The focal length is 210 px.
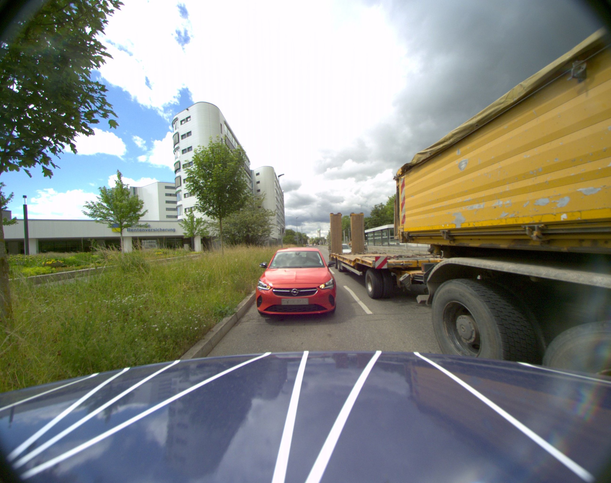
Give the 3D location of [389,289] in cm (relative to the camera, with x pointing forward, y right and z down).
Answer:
(543, 210, 115)

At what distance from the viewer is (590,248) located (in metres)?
1.20

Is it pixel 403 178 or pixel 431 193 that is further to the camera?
pixel 403 178

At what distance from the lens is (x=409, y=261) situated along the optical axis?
19.9 ft

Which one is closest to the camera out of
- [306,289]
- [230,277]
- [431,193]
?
[431,193]

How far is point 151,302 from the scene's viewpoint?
513cm

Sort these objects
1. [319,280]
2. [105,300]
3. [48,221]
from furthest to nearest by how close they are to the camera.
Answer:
[48,221] > [105,300] > [319,280]

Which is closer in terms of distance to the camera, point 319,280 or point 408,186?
point 408,186

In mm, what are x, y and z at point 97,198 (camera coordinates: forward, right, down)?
(15298, -14886, -3223)

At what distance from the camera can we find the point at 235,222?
1825cm

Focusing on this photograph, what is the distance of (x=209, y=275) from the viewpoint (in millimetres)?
6592

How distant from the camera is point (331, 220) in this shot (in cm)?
1435

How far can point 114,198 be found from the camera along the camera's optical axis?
50.5ft

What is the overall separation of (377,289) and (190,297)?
4664 mm

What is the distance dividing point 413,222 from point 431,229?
18.2 inches

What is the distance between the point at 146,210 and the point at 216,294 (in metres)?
16.0

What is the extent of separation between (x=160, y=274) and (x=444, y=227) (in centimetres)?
691

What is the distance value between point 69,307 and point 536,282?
683cm

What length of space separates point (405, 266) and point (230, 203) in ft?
30.3

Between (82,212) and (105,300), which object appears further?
(82,212)

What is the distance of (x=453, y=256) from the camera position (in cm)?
239

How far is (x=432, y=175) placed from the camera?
2.59m

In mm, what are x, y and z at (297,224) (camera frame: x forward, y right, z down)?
(56520, -2322, -5021)
